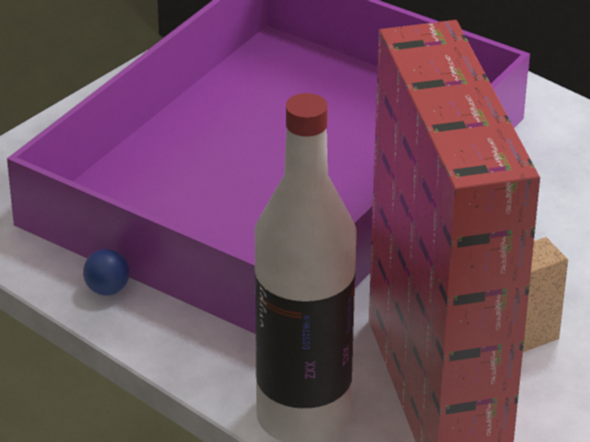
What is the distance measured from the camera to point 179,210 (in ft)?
5.994

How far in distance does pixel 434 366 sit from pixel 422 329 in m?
0.035

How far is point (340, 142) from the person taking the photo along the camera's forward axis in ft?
6.265

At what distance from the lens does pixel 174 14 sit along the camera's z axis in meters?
3.274

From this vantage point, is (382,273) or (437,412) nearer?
(437,412)

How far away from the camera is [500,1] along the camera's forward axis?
276.6 cm

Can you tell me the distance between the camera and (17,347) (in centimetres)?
273.2

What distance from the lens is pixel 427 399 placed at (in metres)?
1.541

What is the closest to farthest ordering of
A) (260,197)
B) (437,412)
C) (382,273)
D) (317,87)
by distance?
(437,412) → (382,273) → (260,197) → (317,87)

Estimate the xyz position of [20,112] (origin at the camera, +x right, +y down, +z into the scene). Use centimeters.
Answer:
(-42.7, -16.9, 316.0)

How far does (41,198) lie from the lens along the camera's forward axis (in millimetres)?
1768

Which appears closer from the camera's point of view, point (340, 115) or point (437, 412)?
point (437, 412)

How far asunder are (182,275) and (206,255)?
44 millimetres

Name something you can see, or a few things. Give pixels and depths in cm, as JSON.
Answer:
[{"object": "ball", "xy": [106, 272], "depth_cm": 171.2}]

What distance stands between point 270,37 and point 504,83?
0.288 meters

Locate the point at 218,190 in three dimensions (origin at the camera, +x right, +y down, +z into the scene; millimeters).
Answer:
(-69, -28, 1851)

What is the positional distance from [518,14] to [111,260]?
46.38 inches

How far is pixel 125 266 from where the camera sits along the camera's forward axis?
1724mm
